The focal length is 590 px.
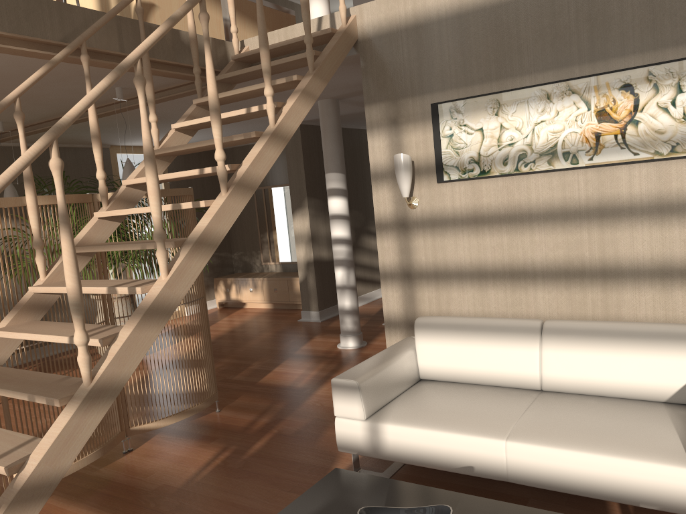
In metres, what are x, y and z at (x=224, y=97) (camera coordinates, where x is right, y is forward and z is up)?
(-0.75, 3.77, 1.01)

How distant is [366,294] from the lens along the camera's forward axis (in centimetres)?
814

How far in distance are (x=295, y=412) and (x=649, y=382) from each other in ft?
7.64

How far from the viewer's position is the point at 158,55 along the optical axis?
3.85 m

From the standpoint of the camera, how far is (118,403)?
12.2 feet

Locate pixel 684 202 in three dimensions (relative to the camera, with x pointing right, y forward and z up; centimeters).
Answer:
(174, 302, 28)

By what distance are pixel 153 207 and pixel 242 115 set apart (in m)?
1.17

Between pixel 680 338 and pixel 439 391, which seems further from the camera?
pixel 439 391

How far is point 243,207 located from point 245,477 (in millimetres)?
1499

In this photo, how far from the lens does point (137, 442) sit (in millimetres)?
3919

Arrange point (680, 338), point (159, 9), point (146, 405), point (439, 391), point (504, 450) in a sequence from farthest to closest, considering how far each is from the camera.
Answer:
1. point (159, 9)
2. point (146, 405)
3. point (439, 391)
4. point (680, 338)
5. point (504, 450)

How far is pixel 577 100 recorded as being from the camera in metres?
3.21

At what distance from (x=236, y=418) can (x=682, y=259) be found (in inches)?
117

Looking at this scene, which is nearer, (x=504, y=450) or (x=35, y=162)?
(x=504, y=450)

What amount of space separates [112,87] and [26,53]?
54.6 inches

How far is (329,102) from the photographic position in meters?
5.58

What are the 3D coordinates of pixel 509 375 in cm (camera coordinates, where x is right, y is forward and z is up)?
(87, 312, -62)

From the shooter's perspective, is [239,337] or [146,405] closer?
[146,405]

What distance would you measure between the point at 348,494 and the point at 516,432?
792 millimetres

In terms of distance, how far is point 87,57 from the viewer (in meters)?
3.27

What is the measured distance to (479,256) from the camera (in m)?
3.65

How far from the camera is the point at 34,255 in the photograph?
3.16 metres

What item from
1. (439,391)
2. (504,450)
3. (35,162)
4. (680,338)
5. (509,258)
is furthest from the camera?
(35,162)
